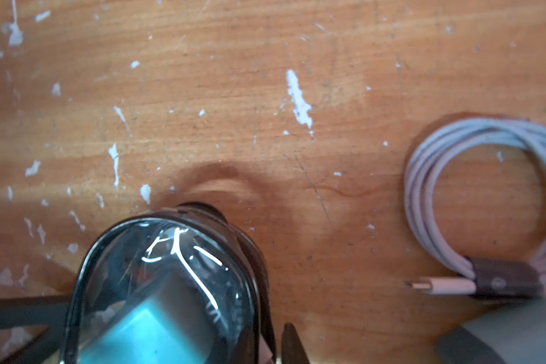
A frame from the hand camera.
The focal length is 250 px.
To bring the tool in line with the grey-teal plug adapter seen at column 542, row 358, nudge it right.
